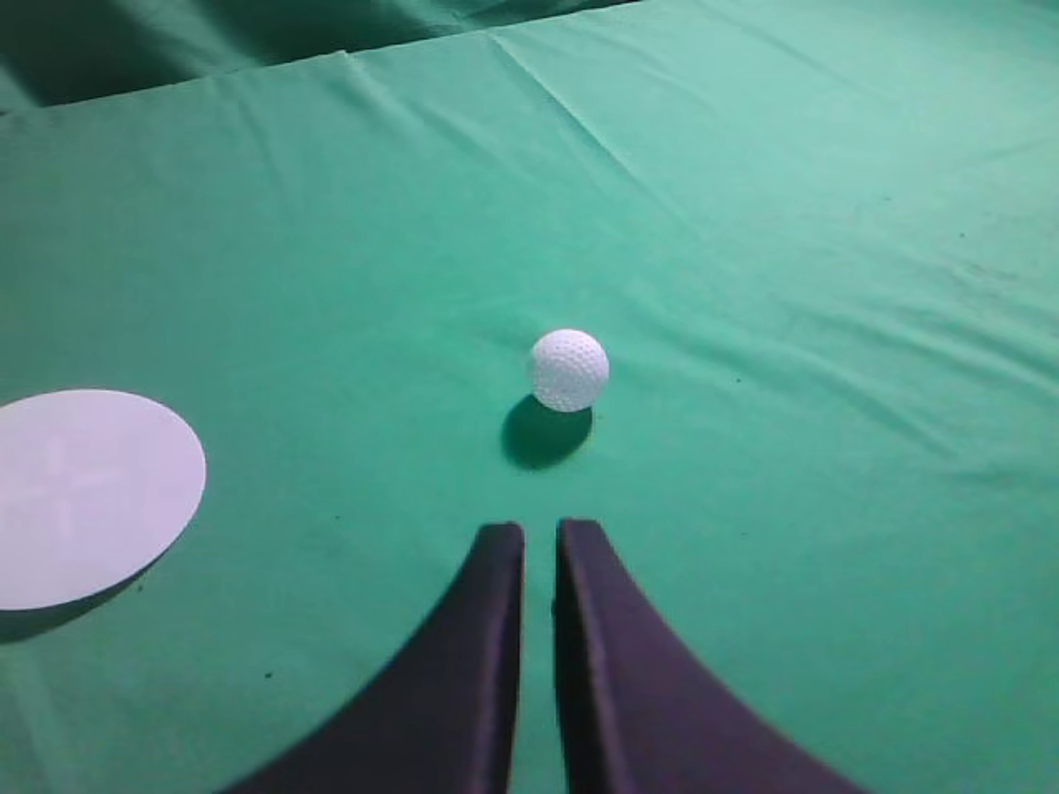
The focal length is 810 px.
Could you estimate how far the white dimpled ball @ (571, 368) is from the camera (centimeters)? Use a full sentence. Seen from the camera, the white dimpled ball @ (571, 368) lies at a depth of 36.8 centimeters.
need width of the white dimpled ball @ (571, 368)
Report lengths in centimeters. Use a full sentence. The white dimpled ball @ (571, 368) is roughly 3.4 centimeters across.
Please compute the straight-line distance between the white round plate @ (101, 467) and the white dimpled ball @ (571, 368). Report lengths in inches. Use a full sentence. The segment joining the white round plate @ (101, 467) and the white dimpled ball @ (571, 368) has a length of 8.4 inches.
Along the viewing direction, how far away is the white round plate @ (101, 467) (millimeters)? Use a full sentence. The camera sees the white round plate @ (101, 467) at a depth of 363 millimeters.
